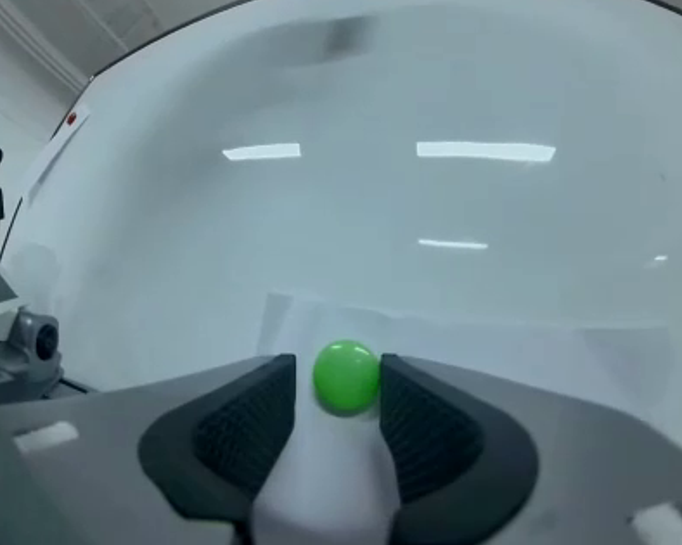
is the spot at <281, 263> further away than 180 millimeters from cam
No.
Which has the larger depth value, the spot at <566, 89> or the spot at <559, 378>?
The spot at <566, 89>.
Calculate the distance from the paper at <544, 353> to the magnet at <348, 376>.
Approx. 86 millimeters.
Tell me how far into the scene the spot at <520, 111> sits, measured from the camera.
Approx. 118 millimeters.
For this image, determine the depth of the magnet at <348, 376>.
Approx. 118 millimeters.
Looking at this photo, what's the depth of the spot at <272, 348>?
Approx. 124 millimeters.
